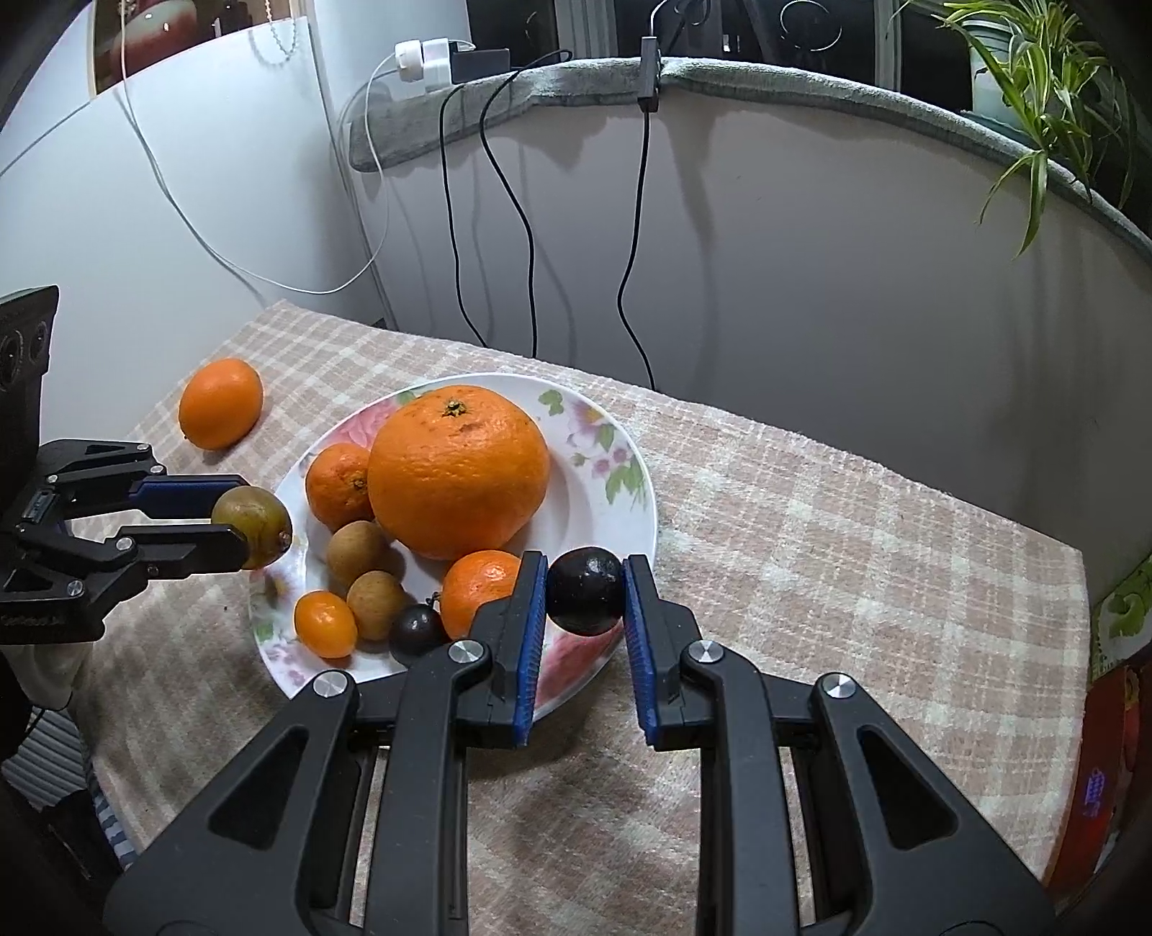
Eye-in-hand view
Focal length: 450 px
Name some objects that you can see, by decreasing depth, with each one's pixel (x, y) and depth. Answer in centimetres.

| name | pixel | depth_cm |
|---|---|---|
| orange fruit | [222, 401] | 24.4 |
| white floral plate | [600, 492] | 18.0 |
| orange fruit | [335, 482] | 17.0 |
| large orange fruit | [455, 472] | 14.9 |
| orange fruit | [477, 579] | 14.1 |
| orange fruit | [323, 622] | 13.2 |

